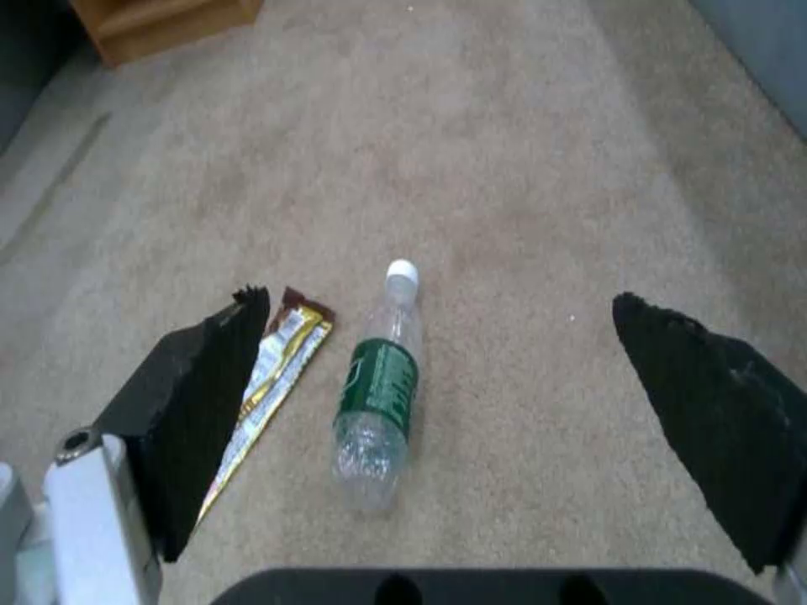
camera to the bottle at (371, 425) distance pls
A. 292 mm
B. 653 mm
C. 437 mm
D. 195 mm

A

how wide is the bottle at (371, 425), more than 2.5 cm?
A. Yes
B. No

A

